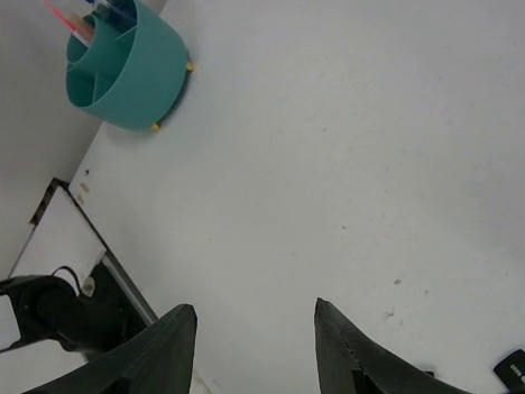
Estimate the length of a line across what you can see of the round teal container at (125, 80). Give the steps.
True size ≈ 13.6 cm
Edge pixels: (91, 113), (159, 19)
Size in the image = √((159 − 91)² + (113 − 19)²) = 116 px
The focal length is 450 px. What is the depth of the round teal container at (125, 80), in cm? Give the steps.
Distance = focal length × true size / size in the image = 450 × 13.6 / 116 = 52.8 cm
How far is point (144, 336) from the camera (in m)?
0.111
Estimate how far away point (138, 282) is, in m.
0.556
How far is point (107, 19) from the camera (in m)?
0.517
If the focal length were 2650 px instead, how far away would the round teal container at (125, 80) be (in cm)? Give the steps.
Distance = focal length × true size / size in the image = 2650 × 13.6 / 116 = 310.7 cm
